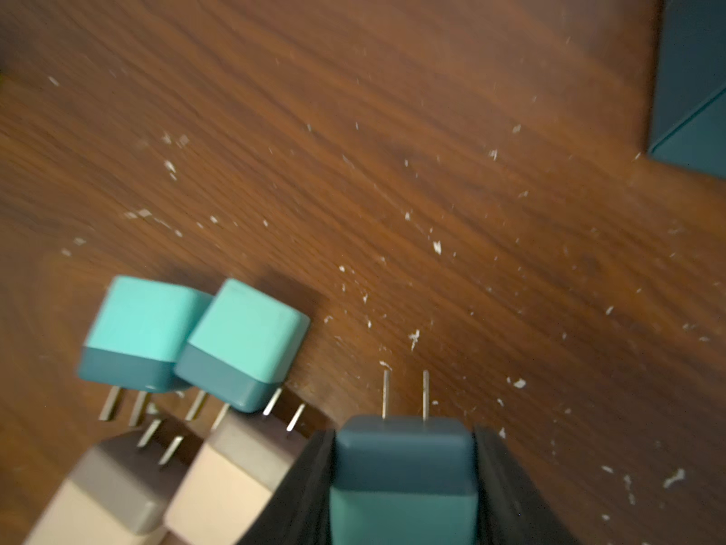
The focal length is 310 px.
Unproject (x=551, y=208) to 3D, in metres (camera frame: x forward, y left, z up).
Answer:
(0.175, -0.113, 0.036)

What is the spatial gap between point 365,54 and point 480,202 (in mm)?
126

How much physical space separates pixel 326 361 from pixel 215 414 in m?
0.061

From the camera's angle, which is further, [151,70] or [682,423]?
[151,70]

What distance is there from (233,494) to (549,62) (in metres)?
0.293

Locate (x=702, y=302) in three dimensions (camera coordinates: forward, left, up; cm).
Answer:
(15.6, -19.0, -1.6)

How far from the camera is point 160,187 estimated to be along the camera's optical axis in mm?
195

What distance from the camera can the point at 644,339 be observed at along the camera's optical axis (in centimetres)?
15.4

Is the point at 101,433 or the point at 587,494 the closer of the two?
the point at 587,494

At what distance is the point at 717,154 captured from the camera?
159mm

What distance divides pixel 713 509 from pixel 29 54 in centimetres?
47.2

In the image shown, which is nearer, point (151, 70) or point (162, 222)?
point (162, 222)

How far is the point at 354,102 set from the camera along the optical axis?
0.202 m

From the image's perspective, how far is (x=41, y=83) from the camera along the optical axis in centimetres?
22.0

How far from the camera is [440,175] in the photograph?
0.185m

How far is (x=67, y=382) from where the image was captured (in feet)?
0.557

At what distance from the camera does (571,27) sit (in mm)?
208
